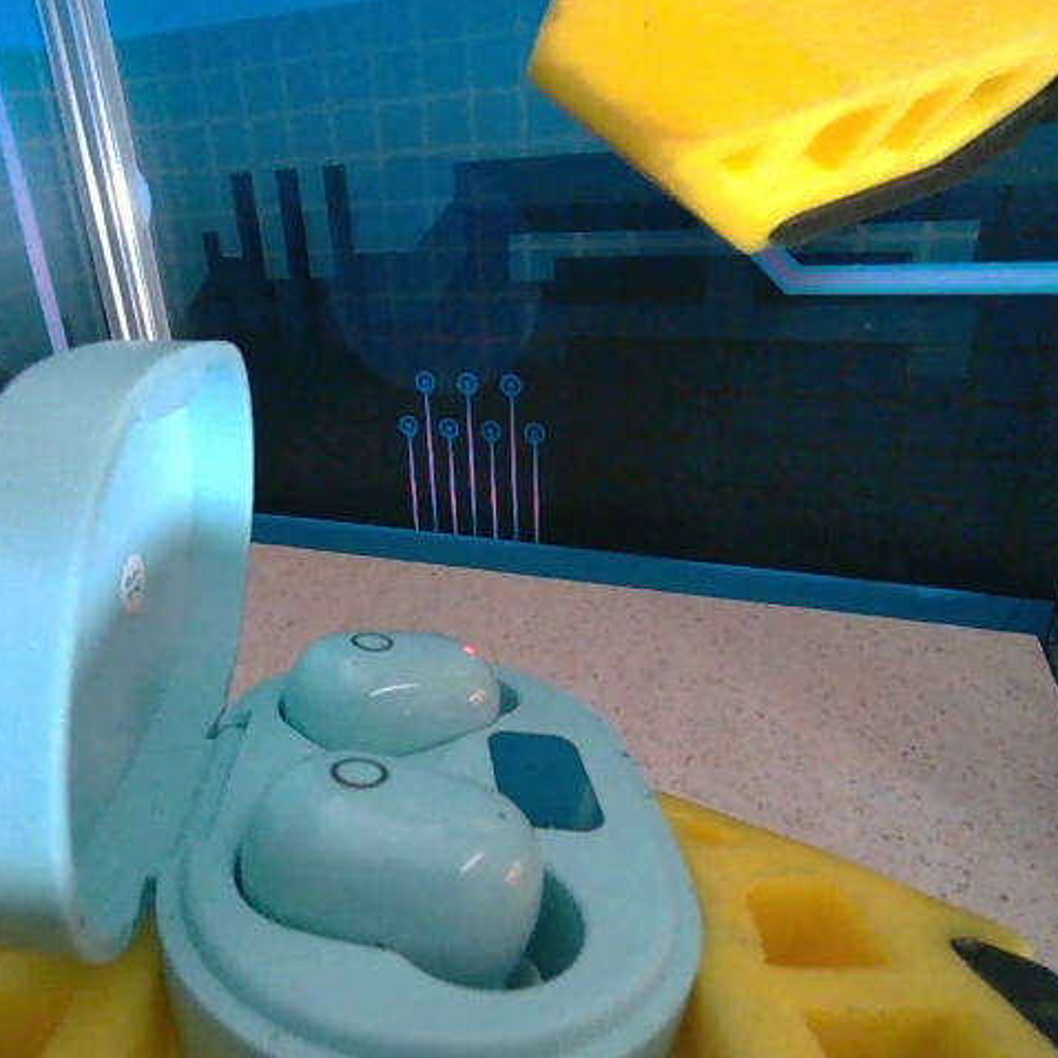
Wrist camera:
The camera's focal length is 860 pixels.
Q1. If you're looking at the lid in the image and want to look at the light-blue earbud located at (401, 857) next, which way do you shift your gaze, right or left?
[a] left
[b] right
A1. [b]

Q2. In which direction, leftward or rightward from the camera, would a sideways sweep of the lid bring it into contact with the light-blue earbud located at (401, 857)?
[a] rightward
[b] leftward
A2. [a]

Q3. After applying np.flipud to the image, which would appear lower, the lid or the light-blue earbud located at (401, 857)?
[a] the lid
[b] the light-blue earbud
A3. [a]

